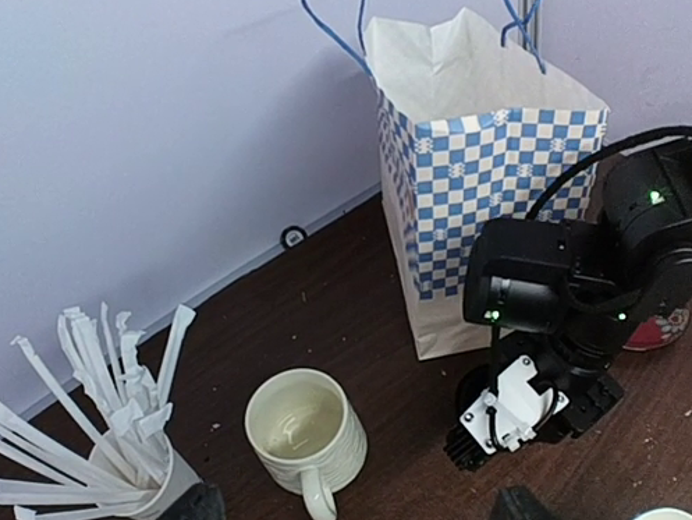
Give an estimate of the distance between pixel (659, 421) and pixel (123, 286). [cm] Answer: That's roughly 64.5 centimetres.
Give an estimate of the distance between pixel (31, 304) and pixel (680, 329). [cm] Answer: That's roughly 76.5 centimetres.
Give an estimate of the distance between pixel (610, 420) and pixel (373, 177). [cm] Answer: That's roughly 49.8 centimetres.
